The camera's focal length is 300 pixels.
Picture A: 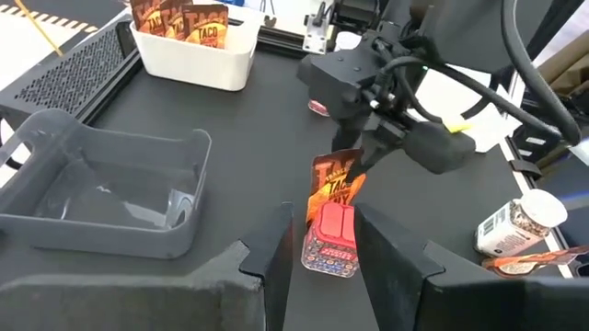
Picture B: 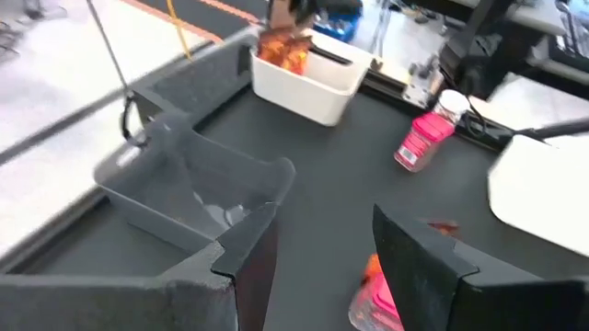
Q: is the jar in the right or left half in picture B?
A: right
